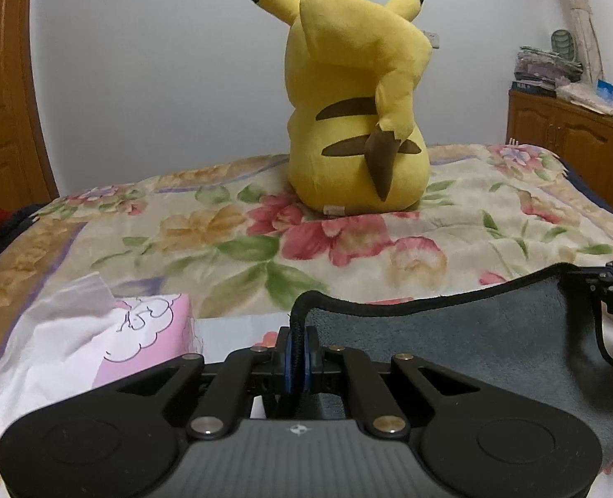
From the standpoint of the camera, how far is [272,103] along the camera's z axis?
4.234 feet

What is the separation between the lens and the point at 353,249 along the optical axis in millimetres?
386

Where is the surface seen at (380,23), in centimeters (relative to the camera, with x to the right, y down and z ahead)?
(9.8, -30.0, 32.0)

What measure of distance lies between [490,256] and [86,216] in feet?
2.255

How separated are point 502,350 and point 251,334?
0.202 m

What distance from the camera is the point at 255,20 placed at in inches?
42.38

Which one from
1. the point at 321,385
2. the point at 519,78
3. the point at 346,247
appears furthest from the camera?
the point at 519,78

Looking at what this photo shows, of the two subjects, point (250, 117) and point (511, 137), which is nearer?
point (250, 117)

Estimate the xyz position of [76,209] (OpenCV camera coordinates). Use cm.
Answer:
(-47.8, -8.9, 50.8)

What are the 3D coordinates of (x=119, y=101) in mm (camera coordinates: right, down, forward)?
(-878, -713, 1143)

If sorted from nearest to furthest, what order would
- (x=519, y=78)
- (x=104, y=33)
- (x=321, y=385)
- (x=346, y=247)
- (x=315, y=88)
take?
(x=321, y=385) → (x=346, y=247) → (x=315, y=88) → (x=104, y=33) → (x=519, y=78)

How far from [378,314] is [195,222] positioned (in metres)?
0.378

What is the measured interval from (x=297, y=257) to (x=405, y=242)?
0.479 feet

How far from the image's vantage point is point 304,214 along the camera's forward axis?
473mm

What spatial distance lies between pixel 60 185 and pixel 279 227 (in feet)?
5.212

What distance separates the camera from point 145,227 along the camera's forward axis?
47.3 cm

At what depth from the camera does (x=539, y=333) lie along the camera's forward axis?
7.55 inches

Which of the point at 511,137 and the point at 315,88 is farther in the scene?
the point at 511,137

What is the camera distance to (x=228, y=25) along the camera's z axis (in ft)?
3.506

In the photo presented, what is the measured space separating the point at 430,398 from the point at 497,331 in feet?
0.593

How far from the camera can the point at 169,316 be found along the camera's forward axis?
0.593 ft

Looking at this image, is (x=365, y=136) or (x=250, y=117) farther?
(x=250, y=117)

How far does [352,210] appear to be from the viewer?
1.482 ft
